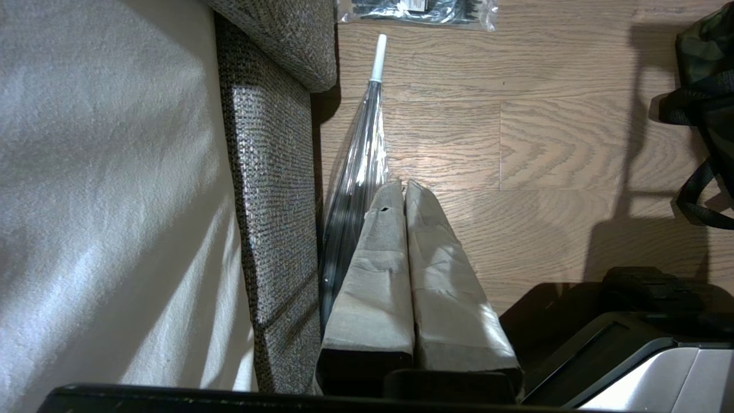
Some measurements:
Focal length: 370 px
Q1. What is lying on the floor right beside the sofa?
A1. It is a folded clear plastic umbrella with a white tip.

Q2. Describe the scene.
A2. A gripper with two tape-wrapped fingers points down at a wood-look floor. A folded clear umbrella lies beside a grey woven sofa with a white cover on the left. A clear plastic packet is at the top, a dark item with straps is at the right edge, and a black and silver object is in the lower right corner.

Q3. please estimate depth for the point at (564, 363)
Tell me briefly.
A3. 36.8 centimeters, roughly.

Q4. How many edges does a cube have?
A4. Twelve edges

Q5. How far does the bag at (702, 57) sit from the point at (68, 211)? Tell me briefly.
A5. Close to 68.4 centimeters.

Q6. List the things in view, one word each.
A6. Sofa, umbrella, floor, gripper, packet, straps

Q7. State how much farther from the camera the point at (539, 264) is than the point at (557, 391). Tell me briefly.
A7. Looks like 20.4 centimeters.

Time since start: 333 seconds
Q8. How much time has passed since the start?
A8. 333 seconds

